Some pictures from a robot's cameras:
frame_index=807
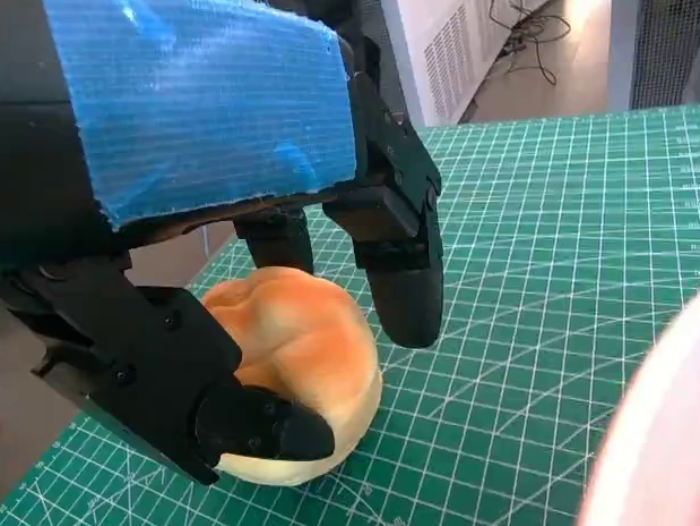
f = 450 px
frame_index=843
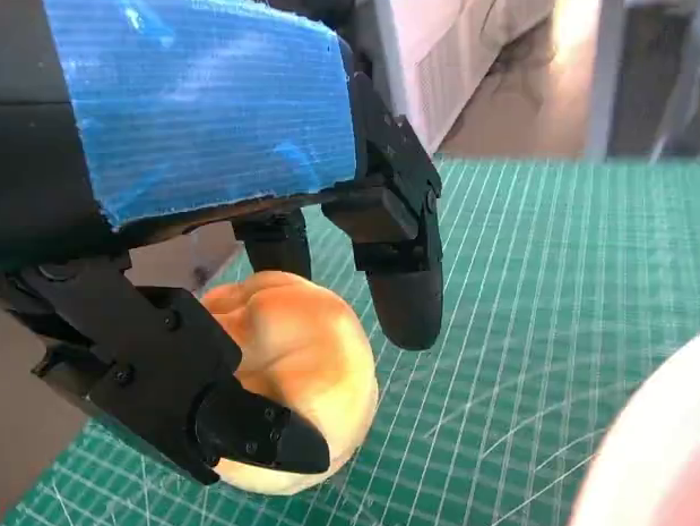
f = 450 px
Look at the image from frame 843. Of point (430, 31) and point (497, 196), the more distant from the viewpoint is point (430, 31).
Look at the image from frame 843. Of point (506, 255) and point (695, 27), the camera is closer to point (506, 255).
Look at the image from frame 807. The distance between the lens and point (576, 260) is 199 mm.
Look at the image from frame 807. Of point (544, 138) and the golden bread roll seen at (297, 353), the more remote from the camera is point (544, 138).
